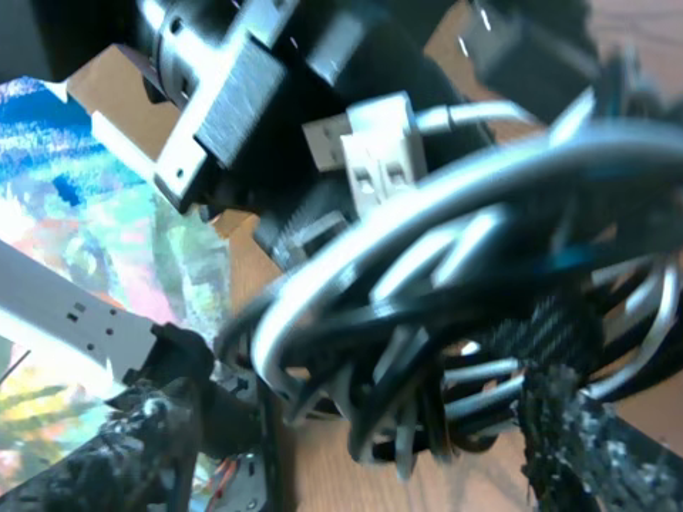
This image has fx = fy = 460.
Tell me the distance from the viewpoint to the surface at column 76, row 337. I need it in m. 0.362 m
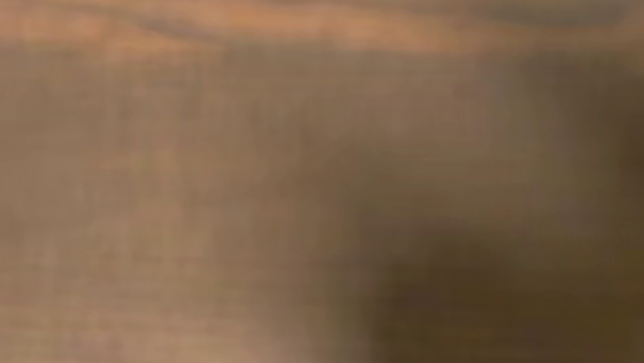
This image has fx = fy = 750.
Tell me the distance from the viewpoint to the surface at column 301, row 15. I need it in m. 0.271 m
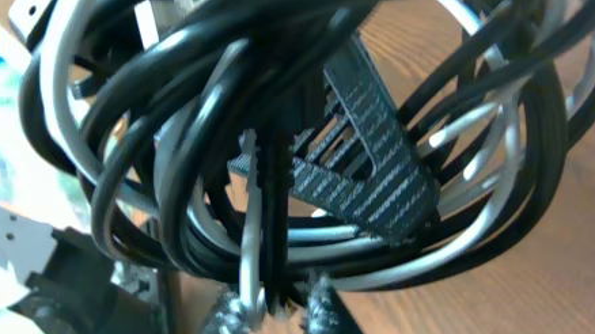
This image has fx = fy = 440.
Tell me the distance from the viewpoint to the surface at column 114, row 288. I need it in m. 0.423 m
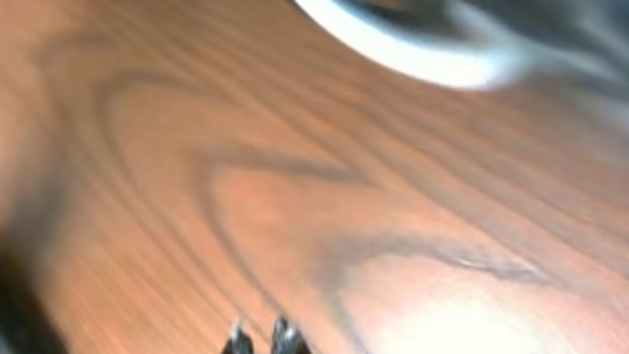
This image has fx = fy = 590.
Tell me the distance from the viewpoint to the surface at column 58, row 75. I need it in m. 0.407 m
